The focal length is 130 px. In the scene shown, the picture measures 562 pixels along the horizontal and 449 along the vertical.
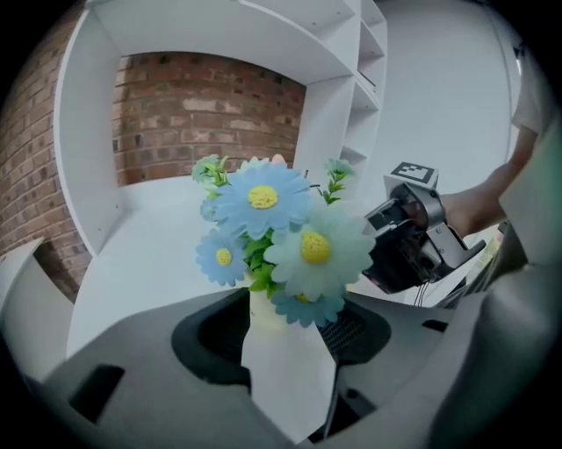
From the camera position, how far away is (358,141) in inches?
22.03

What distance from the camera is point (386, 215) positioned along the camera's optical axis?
0.129m

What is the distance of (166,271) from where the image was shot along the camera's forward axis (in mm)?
175

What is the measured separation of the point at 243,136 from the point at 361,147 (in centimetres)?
56.5

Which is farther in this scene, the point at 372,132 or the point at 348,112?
the point at 372,132

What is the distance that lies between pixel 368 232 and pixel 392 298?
181 millimetres

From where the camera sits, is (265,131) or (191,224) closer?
(191,224)

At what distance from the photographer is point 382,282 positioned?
13.9 centimetres

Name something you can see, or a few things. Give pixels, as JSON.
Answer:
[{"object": "white flower pot", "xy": [287, 372]}]

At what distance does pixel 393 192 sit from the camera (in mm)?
134

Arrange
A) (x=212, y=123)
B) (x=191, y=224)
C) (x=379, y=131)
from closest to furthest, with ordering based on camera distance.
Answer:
(x=191, y=224), (x=212, y=123), (x=379, y=131)

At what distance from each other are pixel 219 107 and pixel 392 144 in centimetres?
74.3

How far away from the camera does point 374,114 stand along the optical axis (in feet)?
1.481

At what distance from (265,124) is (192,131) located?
30.2 centimetres

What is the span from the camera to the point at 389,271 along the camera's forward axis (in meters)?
0.138

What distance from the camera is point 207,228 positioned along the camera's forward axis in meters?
0.295

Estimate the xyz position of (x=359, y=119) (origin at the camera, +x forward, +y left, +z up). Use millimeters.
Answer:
(516, -395, 526)

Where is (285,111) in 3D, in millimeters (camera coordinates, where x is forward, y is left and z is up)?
(515, -20, 522)
